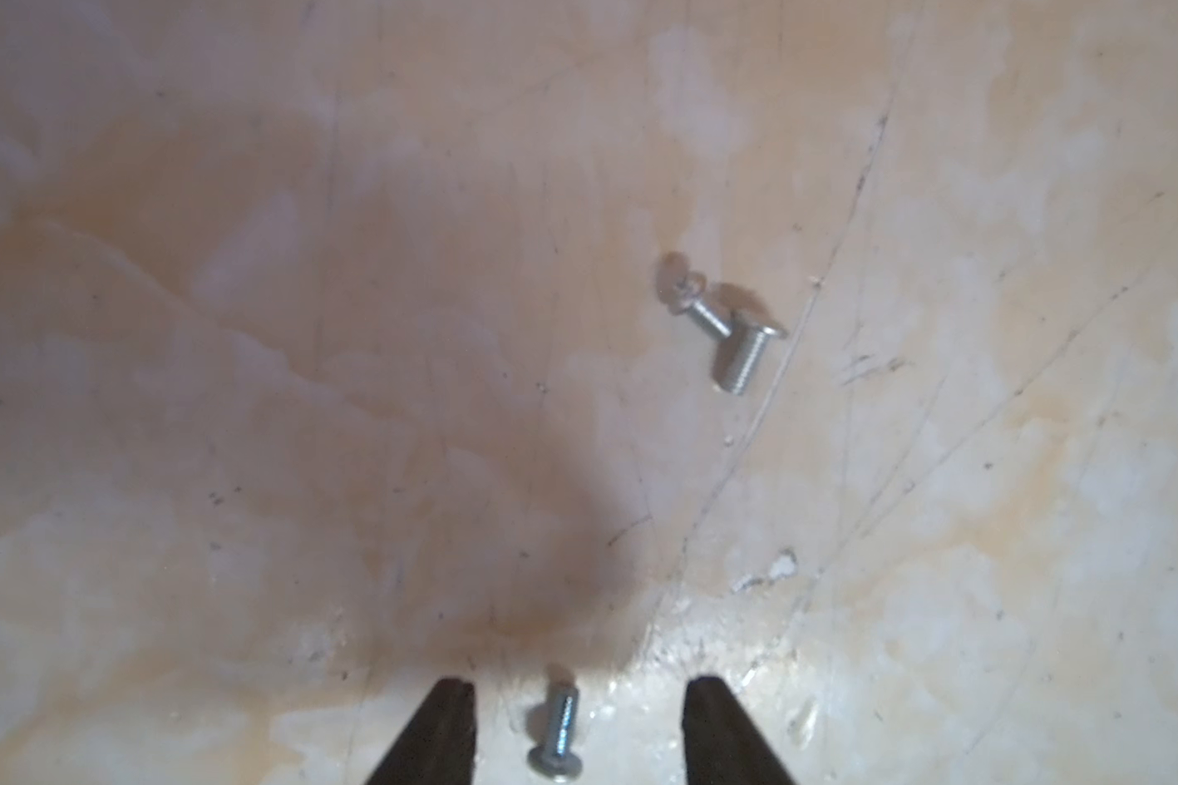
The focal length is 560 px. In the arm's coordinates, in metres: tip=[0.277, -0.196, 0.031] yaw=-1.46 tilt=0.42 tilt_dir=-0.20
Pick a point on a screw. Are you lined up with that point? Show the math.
Screw: pixel (556, 763)
Where the gripper would land: (558, 643)
Offset right in the image ≈ -0.001 m
Offset up in the image ≈ -0.024 m
Image right, in the arm's axes = (cos(yaw), sin(yaw)) = (cos(-1.46), sin(-1.46)) = (0.111, -0.994)
Image up, in the arm's axes = (-sin(yaw), cos(yaw)) = (0.994, 0.111)
Move = offset right · image right + offset up · image up = -0.001 · (0.111, -0.994) + (-0.024) · (0.994, 0.111) = (-0.024, -0.002) m
Goal = tip + move = (0.277, -0.196) + (-0.024, -0.002) = (0.253, -0.198) m
Distance to move = √((-0.024)² + (-0.002)²) = 0.024 m
Lined up (within 0.02 m)? 0.024 ≥ 0.02, so no
